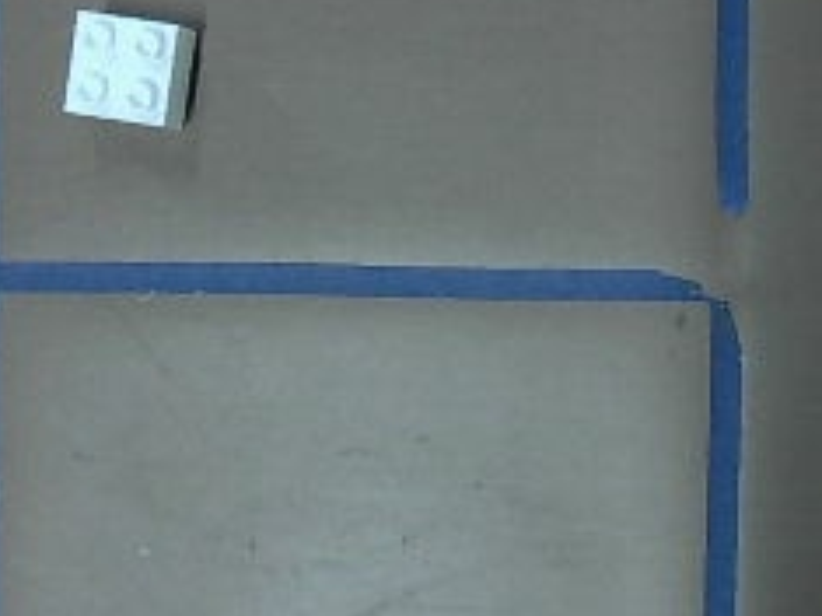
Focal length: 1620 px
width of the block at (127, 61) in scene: 1.5 inches
